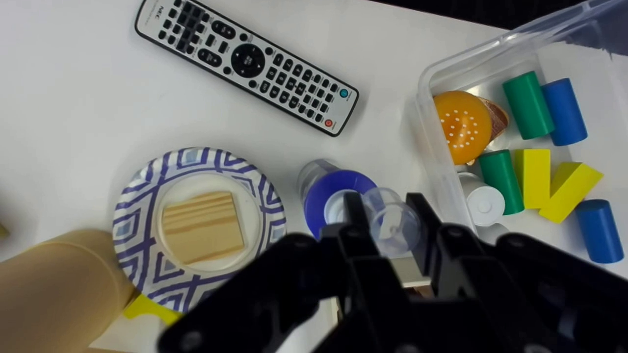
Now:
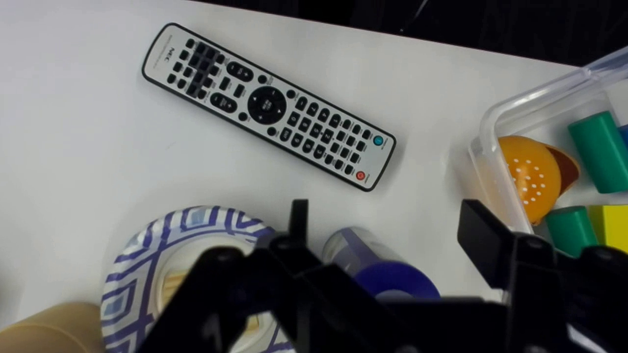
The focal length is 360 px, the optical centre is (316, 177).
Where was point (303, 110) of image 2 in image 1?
[280, 65]
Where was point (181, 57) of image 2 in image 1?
[170, 15]
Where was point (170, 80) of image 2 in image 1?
[160, 36]
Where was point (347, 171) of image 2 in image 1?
[317, 119]
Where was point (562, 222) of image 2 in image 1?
[490, 161]
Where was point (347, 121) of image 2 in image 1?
[318, 76]
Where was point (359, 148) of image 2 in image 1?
[327, 99]
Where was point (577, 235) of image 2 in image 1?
[501, 172]
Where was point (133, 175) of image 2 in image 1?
[131, 121]
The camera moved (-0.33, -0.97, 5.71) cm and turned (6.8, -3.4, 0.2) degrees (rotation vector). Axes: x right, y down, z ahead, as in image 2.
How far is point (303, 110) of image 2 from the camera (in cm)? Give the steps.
In image 1: (280, 65)
Lens distortion: small
With the camera's turn undone = (280, 65) rotated by (-6.8, 3.4, -0.2) degrees = (302, 111)
Parallax in x = 302 − 303 = -1 px, too small to triangulate
Depth by eye ≈ 28.7 cm
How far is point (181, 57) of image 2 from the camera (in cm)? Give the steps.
In image 1: (170, 15)
Lens distortion: small
With the camera's turn undone = (170, 15) rotated by (-6.8, 3.4, -0.2) degrees = (200, 67)
Parallax in x = 200 − 181 = 19 px
Pixels from centre = 200 − 316 = -116 px
Depth = (focal length × move right − pixels from centre × move ahead) ÷ parallax = (360 × (-0.33) − (-116) × 5.71) ÷ 19 = (-118.8 − (-662.36)) ÷ 19 = 543.56 ÷ 19 = 28.6 cm
